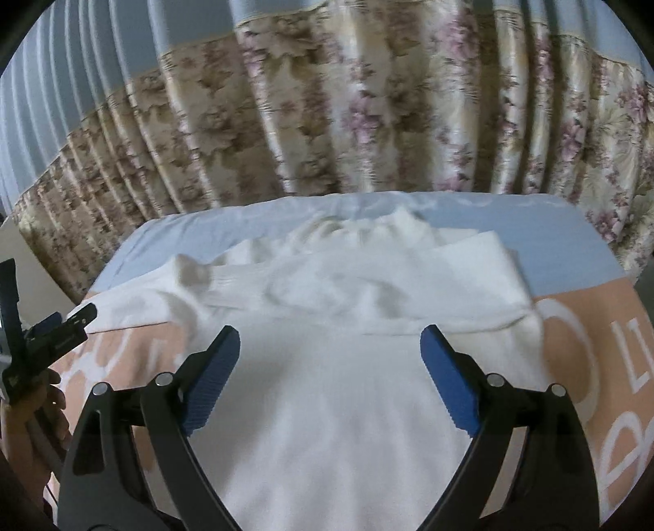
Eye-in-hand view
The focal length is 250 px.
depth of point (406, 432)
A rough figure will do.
16 centimetres.
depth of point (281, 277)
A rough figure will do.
31 centimetres.
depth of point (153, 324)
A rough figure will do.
29 centimetres.
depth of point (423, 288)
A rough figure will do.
26 centimetres.
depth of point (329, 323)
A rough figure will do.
25 centimetres.
